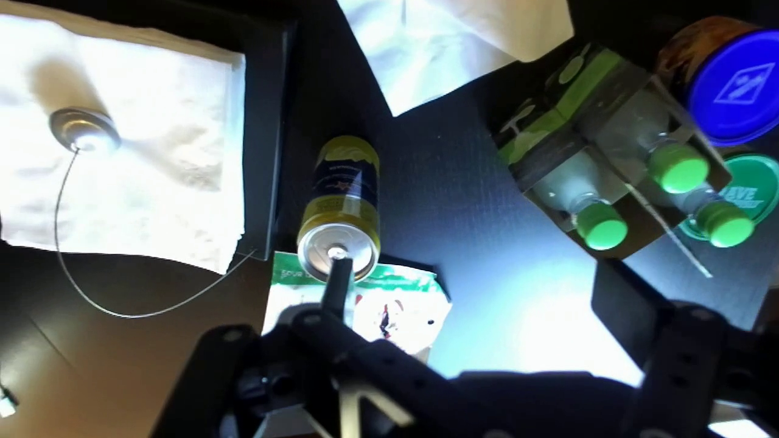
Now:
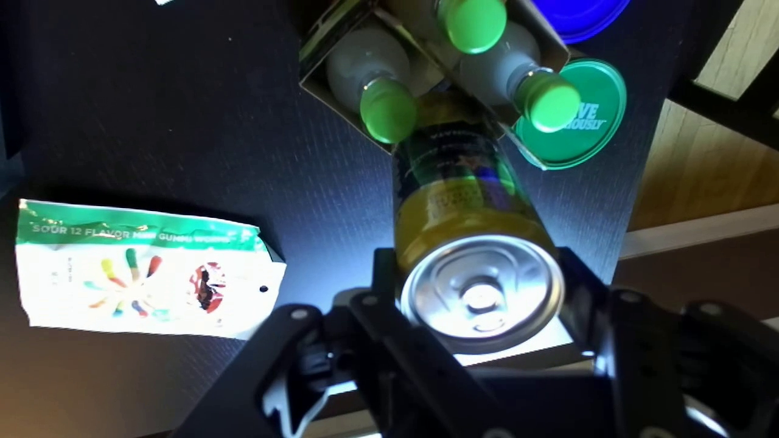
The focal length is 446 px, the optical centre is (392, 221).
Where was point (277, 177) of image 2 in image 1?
[456, 235]
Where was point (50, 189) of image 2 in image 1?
[293, 243]
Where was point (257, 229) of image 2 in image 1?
[434, 275]
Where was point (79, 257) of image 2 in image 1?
[308, 294]
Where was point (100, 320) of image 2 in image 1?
hidden
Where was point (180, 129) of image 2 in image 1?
[390, 201]
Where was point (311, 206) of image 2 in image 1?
[479, 258]
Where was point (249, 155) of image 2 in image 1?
[437, 219]
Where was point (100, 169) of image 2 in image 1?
hidden
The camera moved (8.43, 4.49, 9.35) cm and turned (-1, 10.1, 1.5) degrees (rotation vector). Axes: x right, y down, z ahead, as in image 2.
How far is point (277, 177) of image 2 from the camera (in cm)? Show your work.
Match in image 1: (456, 235)
Lens distortion: small
Corrected for the turn = (456, 235) rotated by (1, -10.1, -1.5) degrees = (377, 226)
Shift in x = 377 - 277 = 100 px
Pixels from centre = 377 - 392 = -15 px
Depth = (focal length × move right - pixels from centre × move ahead) / shift = (446 × 8.43 - (-15) × 9.35) / 100 = (3759.78 - (-140.25)) / 100 = 3900.03 / 100 = 39.0 cm
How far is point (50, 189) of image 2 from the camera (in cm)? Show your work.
Match in image 1: (293, 243)
Lens distortion: small
Corrected for the turn = (293, 243) rotated by (1, -10.1, -1.5) degrees = (207, 240)
Shift in x = 207 - 50 = 157 px
Pixels from centre = 207 - 392 = -185 px
Depth = (focal length × move right - pixels from centre × move ahead) / shift = (446 × 8.43 - (-185) × 9.35) / 157 = (3759.78 - (-1729.75)) / 157 = 5489.53 / 157 = 35.0 cm
